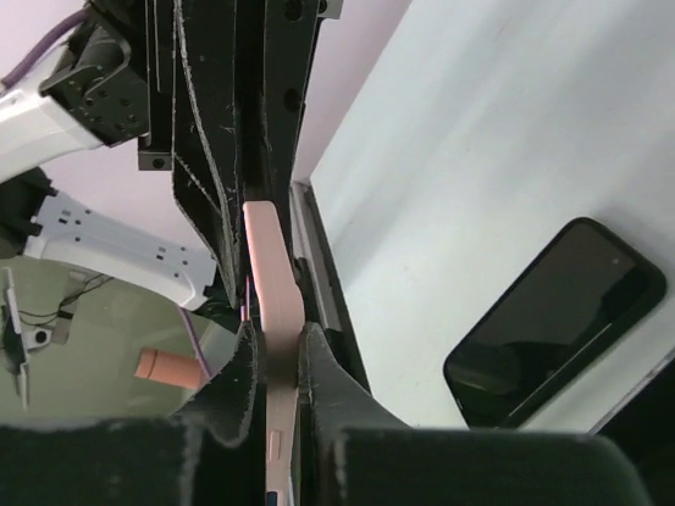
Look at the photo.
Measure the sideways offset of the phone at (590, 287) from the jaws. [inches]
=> right by 7.0 inches
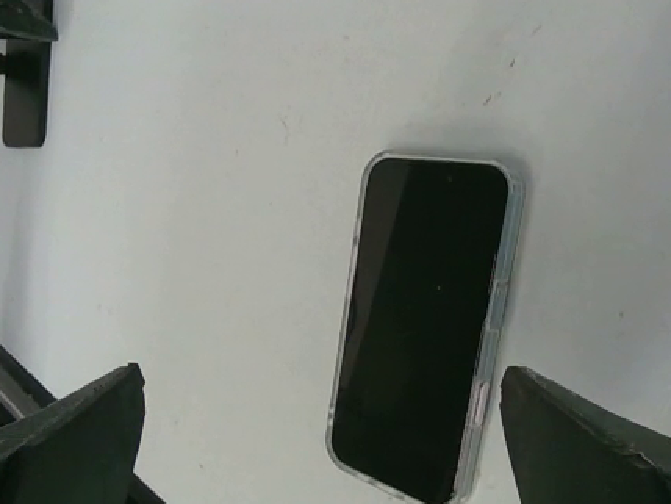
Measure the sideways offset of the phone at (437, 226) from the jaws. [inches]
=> right by 1.9 inches
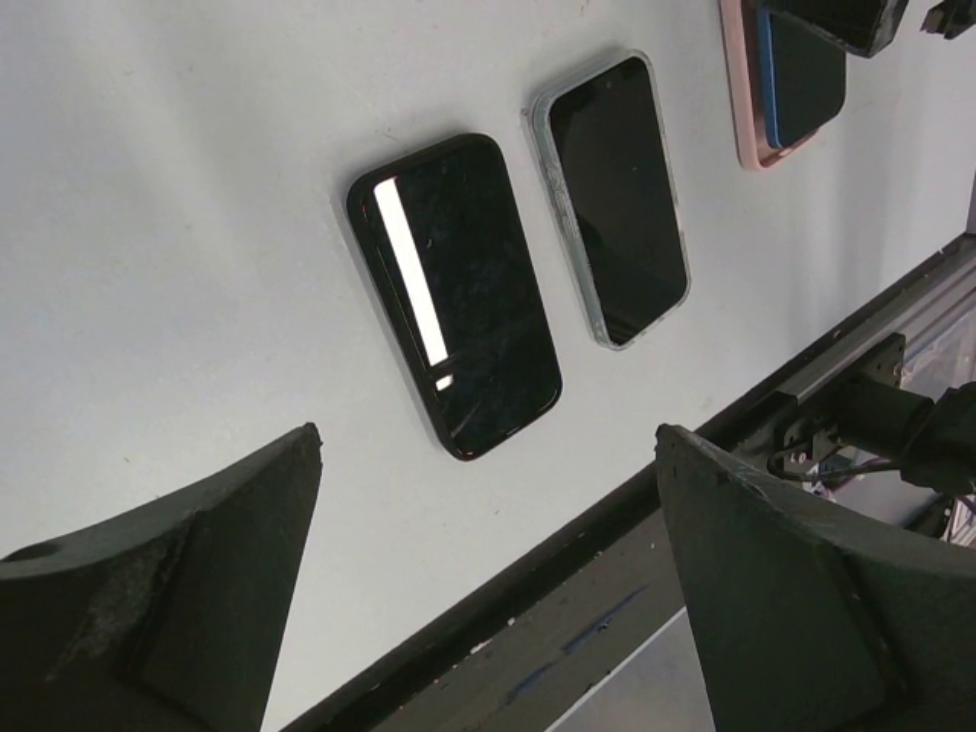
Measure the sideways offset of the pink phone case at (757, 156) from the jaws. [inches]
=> right by 6.7 inches
